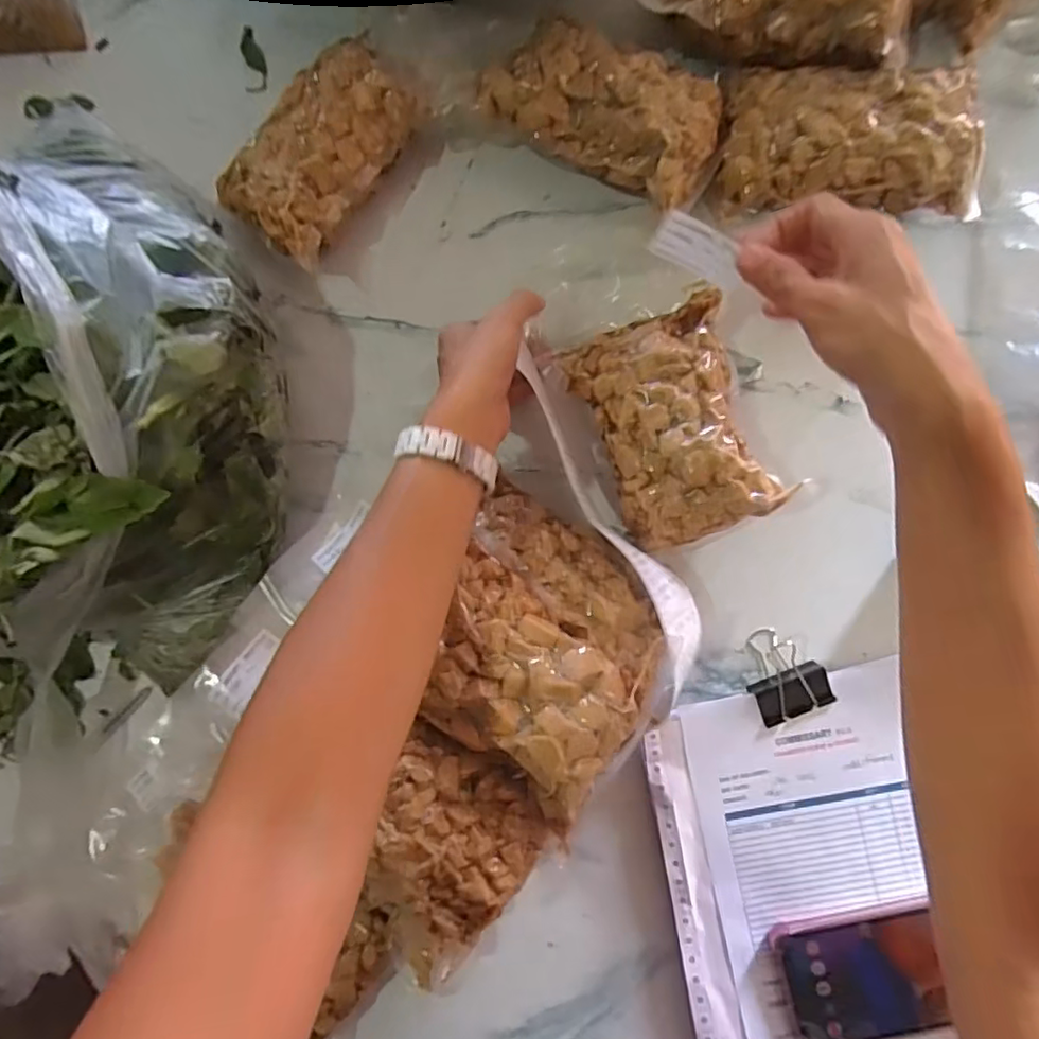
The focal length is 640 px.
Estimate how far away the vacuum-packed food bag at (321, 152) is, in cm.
46.3
